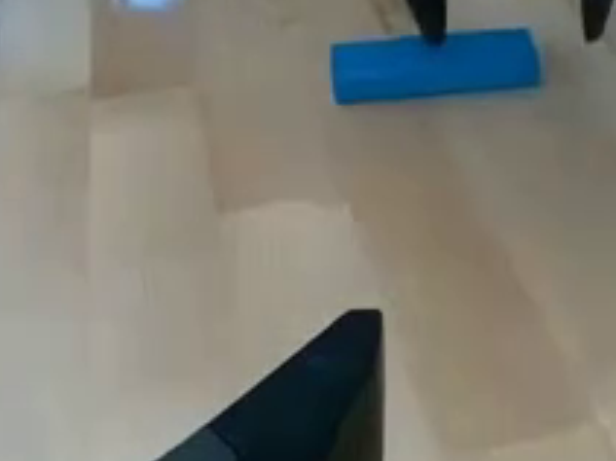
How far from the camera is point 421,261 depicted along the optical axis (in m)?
0.329

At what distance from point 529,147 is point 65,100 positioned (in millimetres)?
209

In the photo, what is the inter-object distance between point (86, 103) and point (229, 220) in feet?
0.376

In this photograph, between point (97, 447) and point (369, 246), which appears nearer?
point (97, 447)

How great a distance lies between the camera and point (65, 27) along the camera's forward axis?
1.607 ft

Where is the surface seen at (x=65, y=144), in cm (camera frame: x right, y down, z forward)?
(-10.1, -3.7, 40.9)

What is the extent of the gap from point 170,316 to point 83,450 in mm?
56

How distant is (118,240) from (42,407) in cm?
7.7

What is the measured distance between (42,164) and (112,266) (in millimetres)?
78

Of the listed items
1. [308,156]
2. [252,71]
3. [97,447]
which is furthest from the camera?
[252,71]

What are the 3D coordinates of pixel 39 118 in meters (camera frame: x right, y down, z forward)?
(-0.117, -0.050, 0.428)

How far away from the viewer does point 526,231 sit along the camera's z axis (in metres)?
0.334

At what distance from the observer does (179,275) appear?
13.28 inches

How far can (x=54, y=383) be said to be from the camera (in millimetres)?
306

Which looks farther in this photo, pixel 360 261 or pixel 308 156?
pixel 308 156

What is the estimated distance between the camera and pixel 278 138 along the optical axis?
0.396 meters

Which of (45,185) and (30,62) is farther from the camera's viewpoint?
(30,62)

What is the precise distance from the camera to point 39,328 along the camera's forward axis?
1.071ft

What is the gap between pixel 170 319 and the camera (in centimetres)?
32.1

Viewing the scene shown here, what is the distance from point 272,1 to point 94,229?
185mm

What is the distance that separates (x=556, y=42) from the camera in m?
0.434

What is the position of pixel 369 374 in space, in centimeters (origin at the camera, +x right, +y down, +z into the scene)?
(0.6, 1.3, 8.8)

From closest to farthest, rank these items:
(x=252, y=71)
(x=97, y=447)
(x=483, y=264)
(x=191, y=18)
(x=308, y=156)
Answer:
1. (x=97, y=447)
2. (x=483, y=264)
3. (x=308, y=156)
4. (x=252, y=71)
5. (x=191, y=18)
